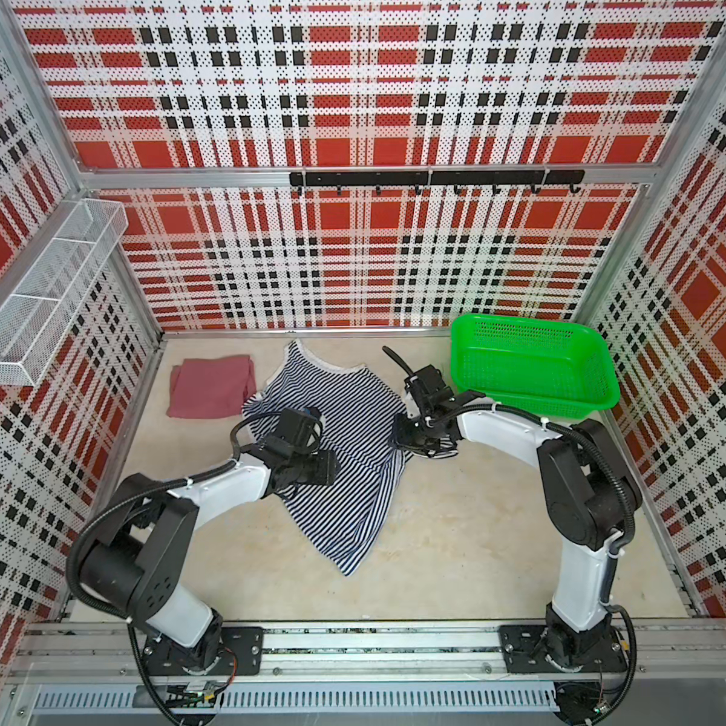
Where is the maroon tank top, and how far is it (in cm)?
(225, 386), 109.1 cm
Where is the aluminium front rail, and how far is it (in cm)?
(47, 652), 76.2 cm
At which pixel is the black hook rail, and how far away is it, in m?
(535, 178), 0.907 m
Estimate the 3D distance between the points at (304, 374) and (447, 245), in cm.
47.9
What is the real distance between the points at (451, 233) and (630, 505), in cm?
72.8
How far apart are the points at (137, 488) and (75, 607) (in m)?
0.513
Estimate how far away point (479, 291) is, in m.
1.203
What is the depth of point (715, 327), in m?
0.802
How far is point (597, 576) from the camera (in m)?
0.572
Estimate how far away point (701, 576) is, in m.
0.843
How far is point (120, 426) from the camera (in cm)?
110.7
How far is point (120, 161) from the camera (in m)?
0.904
